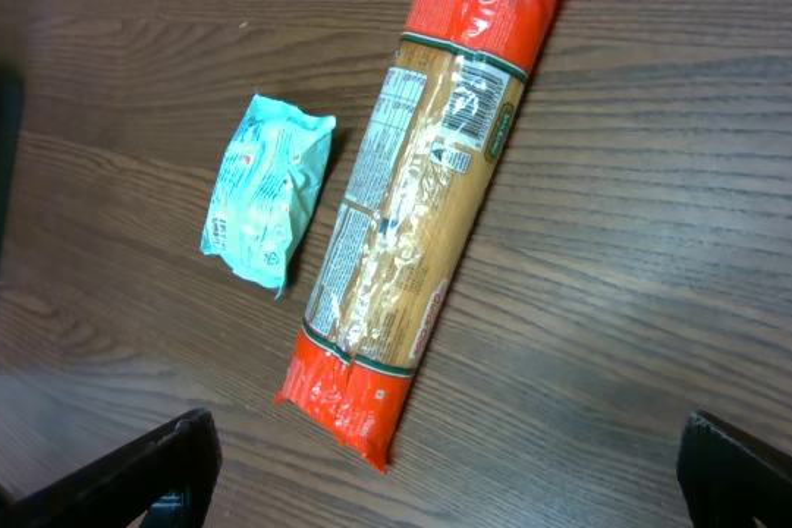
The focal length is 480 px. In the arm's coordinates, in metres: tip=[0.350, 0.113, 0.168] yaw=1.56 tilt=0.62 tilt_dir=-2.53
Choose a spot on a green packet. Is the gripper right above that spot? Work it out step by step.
Green packet: at (272, 169)
Where the gripper would land: (573, 346)
Error right in the picture ≈ -0.192 m
Error up in the picture ≈ 0.111 m
Picture right, in the arm's axes = (cos(yaw), sin(yaw)) = (cos(1.56), sin(1.56)) = (0.011, 1.000)
Picture up, in the arm's axes = (-sin(yaw), cos(yaw)) = (-1.000, 0.011)
Move = error right × picture right + error up × picture up = -0.192 × (0.011, 1.000) + 0.111 × (-1.000, 0.011) = (-0.113, -0.191) m
Goal = tip + move = (0.350, 0.113) + (-0.113, -0.191) = (0.237, -0.078) m
Distance to move = √((-0.113)² + (-0.191)²) = 0.222 m
Lined up (within 0.02 m)? 0.222 ≥ 0.02, so no
